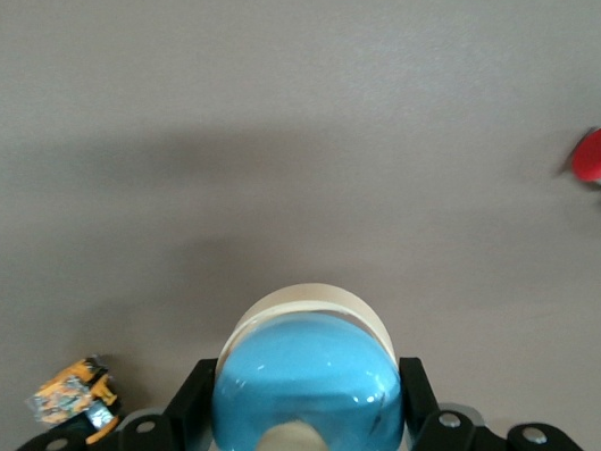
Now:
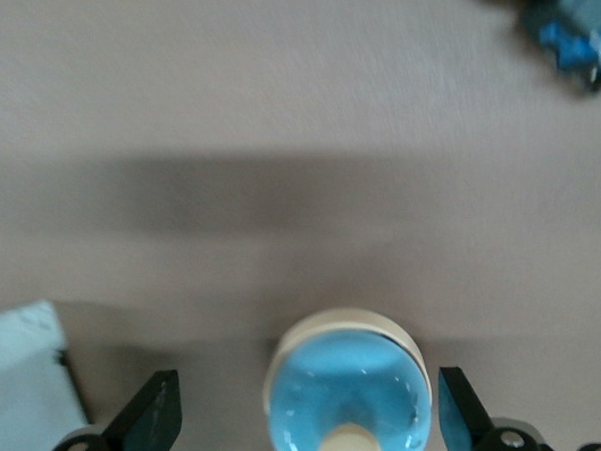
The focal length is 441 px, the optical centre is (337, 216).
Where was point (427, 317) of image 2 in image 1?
[559, 353]
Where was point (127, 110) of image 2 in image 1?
[396, 264]
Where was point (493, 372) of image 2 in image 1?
[596, 378]
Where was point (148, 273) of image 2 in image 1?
[404, 350]
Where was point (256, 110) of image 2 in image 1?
[467, 257]
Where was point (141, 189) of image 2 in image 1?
[402, 305]
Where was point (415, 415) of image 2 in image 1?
moved
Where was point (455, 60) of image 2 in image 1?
[573, 219]
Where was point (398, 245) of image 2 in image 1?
[543, 317]
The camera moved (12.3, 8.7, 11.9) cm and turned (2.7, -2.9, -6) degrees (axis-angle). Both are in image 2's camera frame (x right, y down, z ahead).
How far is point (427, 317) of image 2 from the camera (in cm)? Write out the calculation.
Match in image 1: (559, 353)
Lens distortion: small
Without the rotation = (559, 353) rotated by (-2.7, 2.9, 6) degrees = (574, 405)
Disparity in x = 574 - 427 = 147 px
Pixels from centre = 574 - 337 = 237 px
Depth = (focal length × move right - pixels from centre × move ahead) / disparity = (441 × 12.3 - 237 × 11.9) / 147 = (5424.3 - 2820.3) / 147 = 2604 / 147 = 17.7 cm
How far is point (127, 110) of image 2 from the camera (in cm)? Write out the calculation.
Match in image 1: (396, 264)
Lens distortion: small
Without the rotation = (396, 264) rotated by (-2.7, 2.9, 6) degrees = (413, 293)
Disparity in x = 413 - 127 = 286 px
Pixels from centre = 413 - 337 = 76 px
Depth = (focal length × move right - pixels from centre × move ahead) / disparity = (441 × 12.3 - 76 × 11.9) / 286 = (5424.3 - 904.4) / 286 = 4519.9 / 286 = 15.8 cm
